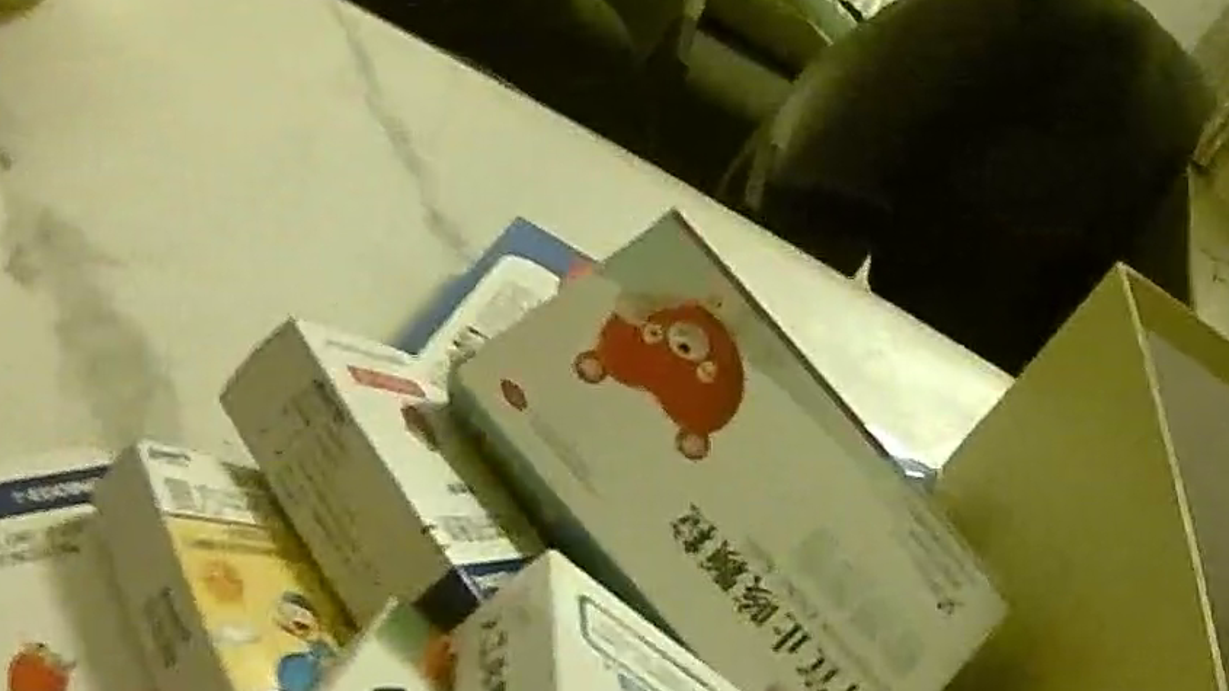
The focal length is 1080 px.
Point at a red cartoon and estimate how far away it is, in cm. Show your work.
Location: (678, 351)
Opposite edges: (609, 316), (736, 411)
Span in the image = √((736 - 609)² + (411 - 316)²) = 159 px
Actual span ≈ 4.0 cm
Depth = focal length · actual span / span in the image = 1080 · 4.0 / 159 = 27.2 cm
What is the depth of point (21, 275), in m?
0.265
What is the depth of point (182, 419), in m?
0.269
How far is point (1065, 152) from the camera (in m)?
0.939
